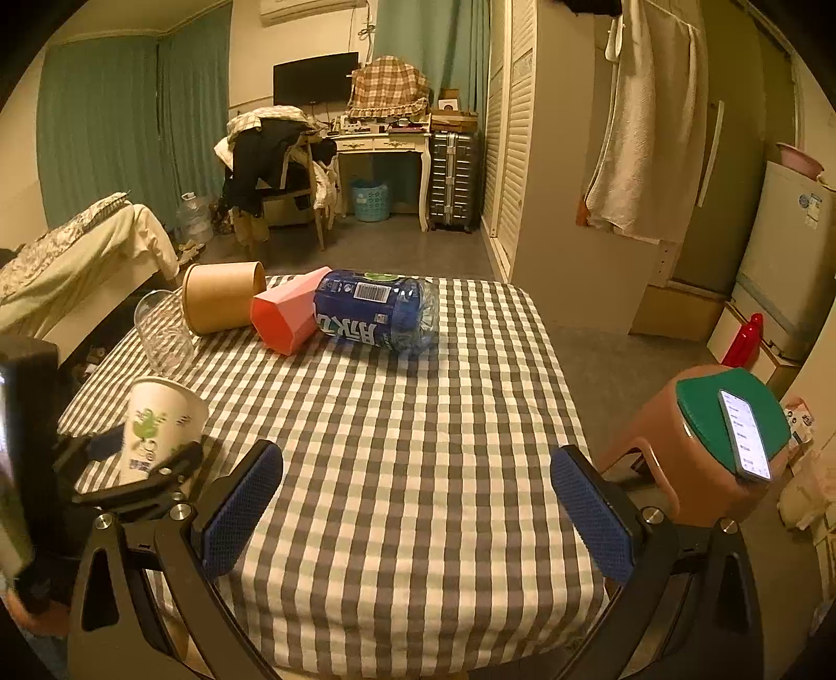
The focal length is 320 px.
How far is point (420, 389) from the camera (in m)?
0.272
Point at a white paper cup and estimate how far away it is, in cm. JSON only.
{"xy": [166, 416], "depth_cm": 16.2}
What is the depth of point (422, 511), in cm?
18.6
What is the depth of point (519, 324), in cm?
34.9
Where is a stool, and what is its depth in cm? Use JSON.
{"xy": [674, 461], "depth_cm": 29.5}
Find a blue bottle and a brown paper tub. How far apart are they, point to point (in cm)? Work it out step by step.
Blue bottle: at (384, 310), depth ≈ 27.1 cm
Brown paper tub: at (219, 293), depth ≈ 29.3 cm
Gap in the image plane ≈ 18.6 cm
Depth gap = 29.3 - 27.1 = 2.2 cm
Total distance = sqrt(gap in the image plane^2 + depth gap^2) = sqrt(18.6^2 + 2.2^2) = 18.7 cm
